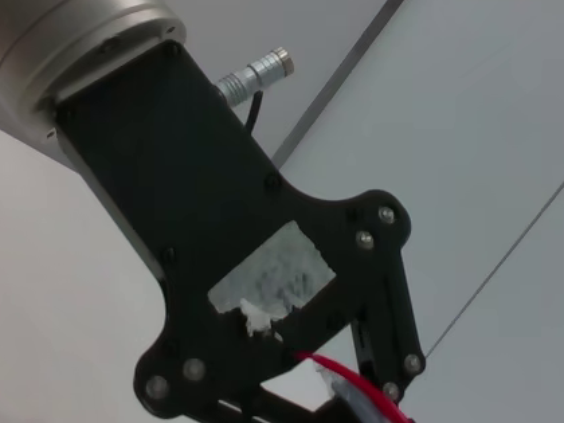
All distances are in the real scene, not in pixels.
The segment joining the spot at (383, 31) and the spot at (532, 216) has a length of 25 cm.
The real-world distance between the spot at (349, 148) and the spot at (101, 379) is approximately 45 cm.
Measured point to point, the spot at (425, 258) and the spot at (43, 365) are 39 cm apart.
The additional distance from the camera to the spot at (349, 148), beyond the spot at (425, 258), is 10 cm.
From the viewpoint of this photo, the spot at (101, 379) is 28 cm away.
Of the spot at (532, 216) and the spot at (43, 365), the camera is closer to the spot at (43, 365).
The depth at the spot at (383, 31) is 73 cm.
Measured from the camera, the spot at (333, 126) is 73 cm away.
